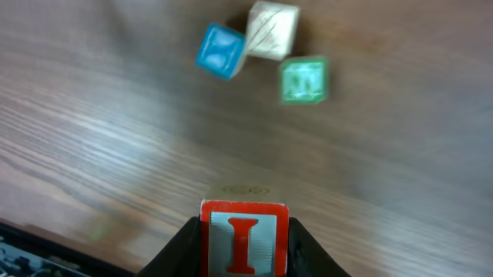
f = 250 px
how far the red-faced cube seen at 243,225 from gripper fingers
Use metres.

I estimate 0.014 metres.

